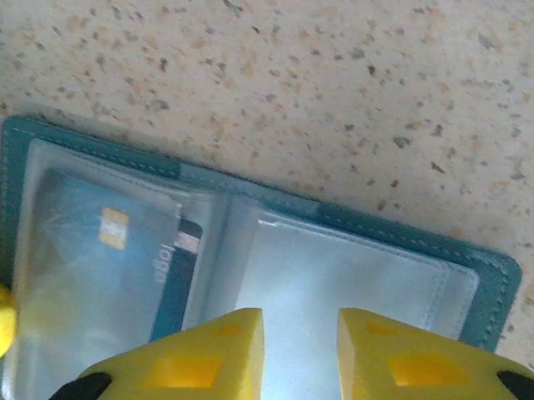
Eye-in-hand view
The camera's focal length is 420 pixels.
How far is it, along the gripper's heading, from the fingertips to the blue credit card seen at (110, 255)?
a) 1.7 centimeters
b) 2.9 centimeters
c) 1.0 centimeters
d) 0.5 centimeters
b)
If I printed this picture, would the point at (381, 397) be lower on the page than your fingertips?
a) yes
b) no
a)
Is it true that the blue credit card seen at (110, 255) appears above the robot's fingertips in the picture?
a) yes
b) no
a)
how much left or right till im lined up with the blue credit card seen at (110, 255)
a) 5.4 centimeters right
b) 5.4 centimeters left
b)
